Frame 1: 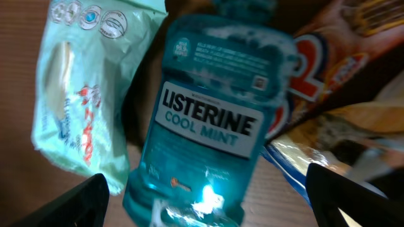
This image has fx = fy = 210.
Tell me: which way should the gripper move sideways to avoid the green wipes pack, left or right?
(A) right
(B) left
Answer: (A)
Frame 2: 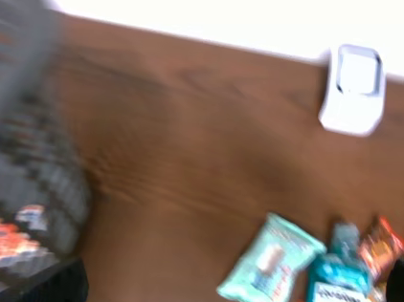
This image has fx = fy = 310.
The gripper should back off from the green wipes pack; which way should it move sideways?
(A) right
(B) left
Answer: (B)
